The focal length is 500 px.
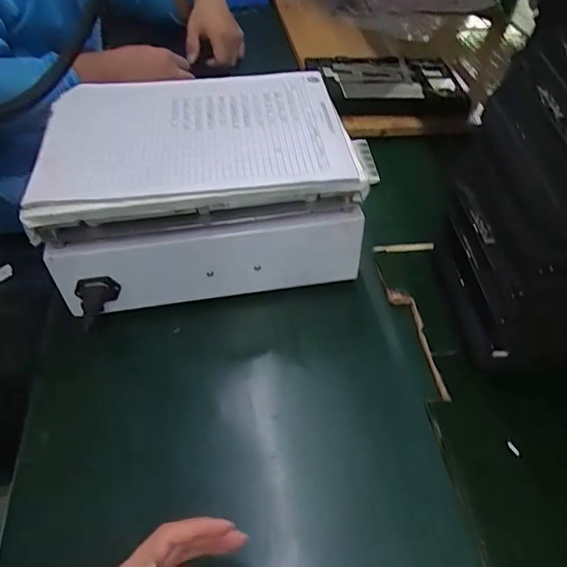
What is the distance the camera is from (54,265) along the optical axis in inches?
18.66

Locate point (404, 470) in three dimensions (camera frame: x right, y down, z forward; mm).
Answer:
(103, 159, 422)

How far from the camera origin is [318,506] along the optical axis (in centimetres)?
41.3

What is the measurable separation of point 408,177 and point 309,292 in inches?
10.02

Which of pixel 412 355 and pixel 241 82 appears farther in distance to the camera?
pixel 241 82

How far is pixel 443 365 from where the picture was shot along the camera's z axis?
0.471 m

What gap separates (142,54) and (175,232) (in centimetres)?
48.6

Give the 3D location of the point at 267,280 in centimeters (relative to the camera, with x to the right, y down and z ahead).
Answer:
(-1.7, -0.3, 52.8)

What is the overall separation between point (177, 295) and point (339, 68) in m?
0.557

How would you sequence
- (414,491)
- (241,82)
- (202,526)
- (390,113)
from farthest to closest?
1. (390,113)
2. (241,82)
3. (414,491)
4. (202,526)

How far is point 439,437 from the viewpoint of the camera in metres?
0.430

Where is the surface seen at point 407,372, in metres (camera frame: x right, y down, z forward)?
(0.118, 0.084, 0.475)

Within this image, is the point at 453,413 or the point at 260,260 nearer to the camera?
the point at 453,413

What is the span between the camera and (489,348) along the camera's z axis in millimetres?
432

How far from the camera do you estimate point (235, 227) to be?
0.472 meters

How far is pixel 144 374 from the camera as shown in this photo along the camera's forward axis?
1.650 ft

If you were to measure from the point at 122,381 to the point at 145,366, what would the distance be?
0.026m

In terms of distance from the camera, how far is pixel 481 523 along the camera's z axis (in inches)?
15.60

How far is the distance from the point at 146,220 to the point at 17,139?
1.544 feet

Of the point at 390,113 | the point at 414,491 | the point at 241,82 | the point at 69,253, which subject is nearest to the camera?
the point at 414,491

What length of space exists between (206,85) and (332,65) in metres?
0.339

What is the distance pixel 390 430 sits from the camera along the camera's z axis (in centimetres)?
43.8

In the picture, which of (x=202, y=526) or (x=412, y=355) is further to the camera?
(x=412, y=355)
